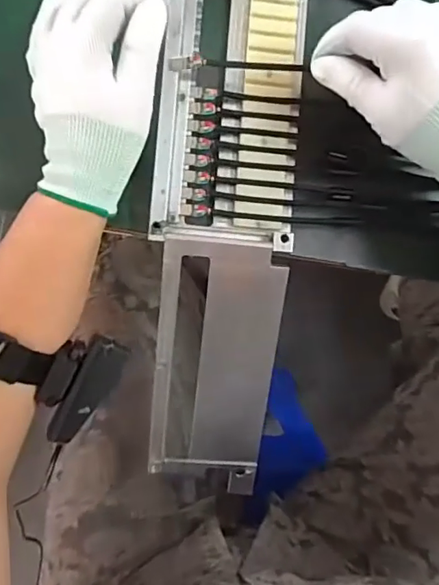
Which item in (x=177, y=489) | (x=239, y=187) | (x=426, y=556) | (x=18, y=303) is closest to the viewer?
(x=18, y=303)

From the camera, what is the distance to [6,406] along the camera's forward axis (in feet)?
1.080

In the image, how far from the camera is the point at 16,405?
0.333 meters

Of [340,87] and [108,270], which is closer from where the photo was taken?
[340,87]

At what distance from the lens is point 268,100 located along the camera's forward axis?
1.186 feet

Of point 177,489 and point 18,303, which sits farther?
point 177,489

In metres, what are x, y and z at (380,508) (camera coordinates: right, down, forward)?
(0.140, 0.187, 0.452)

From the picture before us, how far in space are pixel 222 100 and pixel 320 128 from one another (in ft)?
0.239

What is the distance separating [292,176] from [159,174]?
94 millimetres

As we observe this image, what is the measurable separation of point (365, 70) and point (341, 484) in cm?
36.3

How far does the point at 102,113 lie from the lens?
0.296 m

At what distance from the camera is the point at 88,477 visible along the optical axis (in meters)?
0.499

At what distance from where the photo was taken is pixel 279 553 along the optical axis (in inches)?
17.32

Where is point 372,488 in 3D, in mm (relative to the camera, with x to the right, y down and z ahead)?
(137, 175, 462)

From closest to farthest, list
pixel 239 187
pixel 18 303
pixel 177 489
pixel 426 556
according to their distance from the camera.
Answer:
pixel 18 303 → pixel 239 187 → pixel 426 556 → pixel 177 489

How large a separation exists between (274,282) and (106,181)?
13.5 centimetres

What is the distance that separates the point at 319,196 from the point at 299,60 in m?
0.098

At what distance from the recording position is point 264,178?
0.361 m

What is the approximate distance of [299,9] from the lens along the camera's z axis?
0.363 m

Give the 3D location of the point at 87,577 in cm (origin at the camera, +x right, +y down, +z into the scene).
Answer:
(-12.2, 26.3, 48.5)

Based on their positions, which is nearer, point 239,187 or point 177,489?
point 239,187

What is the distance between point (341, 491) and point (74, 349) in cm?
29.9

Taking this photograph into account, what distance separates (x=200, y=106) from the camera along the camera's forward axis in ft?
1.169
